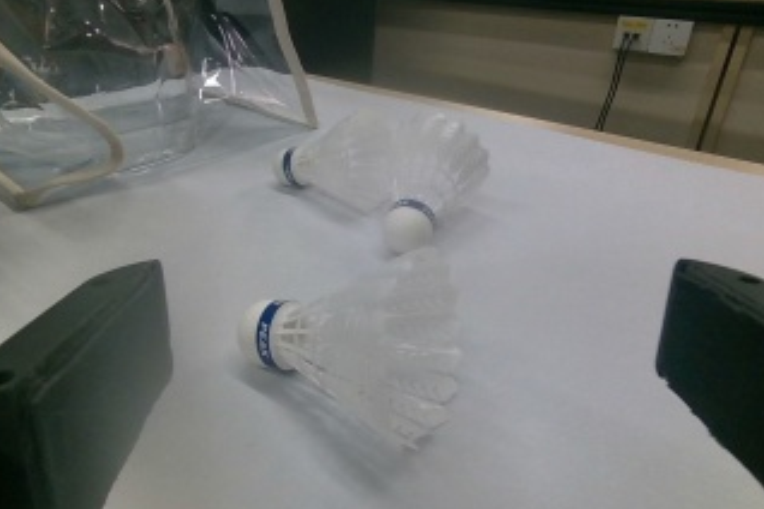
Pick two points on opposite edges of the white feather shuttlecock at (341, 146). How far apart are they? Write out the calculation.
Actual span: about 5.3 cm
Endpoints: (325, 194), (354, 112)
Span in the image = sqrt((354 - 325)^2 + (194 - 112)^2) = 87 px
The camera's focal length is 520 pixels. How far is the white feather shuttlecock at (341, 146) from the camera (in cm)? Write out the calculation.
Distance from the camera = focal length * actual span / span in the image = 520 * 5.3 / 87 = 31.7 cm
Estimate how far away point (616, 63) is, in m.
1.38
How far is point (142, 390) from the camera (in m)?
0.08
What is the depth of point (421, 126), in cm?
29.9
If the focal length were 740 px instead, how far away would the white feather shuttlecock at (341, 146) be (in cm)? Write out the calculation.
Distance from the camera = focal length * actual span / span in the image = 740 * 5.3 / 87 = 45.1 cm
